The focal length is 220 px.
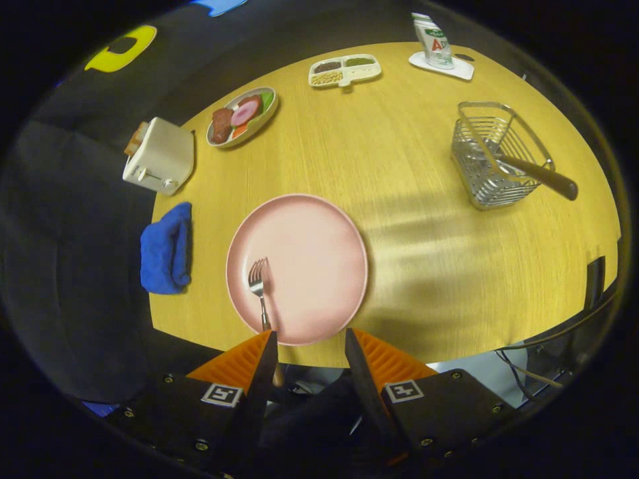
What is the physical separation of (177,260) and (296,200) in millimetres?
271

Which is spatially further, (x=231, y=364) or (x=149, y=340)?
(x=149, y=340)

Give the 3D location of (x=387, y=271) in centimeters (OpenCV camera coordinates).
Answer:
(8.0, 4.2, 24.8)

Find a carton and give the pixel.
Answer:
(434, 41)

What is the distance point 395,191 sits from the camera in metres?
0.264

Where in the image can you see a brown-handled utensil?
(536, 174)

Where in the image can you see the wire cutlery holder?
(496, 156)

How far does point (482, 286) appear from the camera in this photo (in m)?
0.199

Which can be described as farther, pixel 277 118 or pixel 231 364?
pixel 277 118

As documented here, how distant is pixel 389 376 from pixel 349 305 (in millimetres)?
164

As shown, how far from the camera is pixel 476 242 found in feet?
0.695

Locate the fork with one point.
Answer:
(259,289)

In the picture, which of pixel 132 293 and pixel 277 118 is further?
pixel 132 293

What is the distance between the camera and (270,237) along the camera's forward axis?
0.309 meters

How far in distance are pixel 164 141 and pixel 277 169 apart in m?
0.332

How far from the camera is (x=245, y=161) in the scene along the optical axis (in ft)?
1.257

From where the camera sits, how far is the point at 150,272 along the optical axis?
358 mm

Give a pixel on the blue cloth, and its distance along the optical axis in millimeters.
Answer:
[166, 249], 342 millimeters

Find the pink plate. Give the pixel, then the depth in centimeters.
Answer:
[313,253], 28.0 centimeters

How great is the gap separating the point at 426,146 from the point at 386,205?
12.4 cm

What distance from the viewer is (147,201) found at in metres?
0.596

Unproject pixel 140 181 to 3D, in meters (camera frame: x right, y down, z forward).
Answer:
(-0.404, -0.159, 0.356)

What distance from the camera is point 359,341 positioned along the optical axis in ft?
0.386
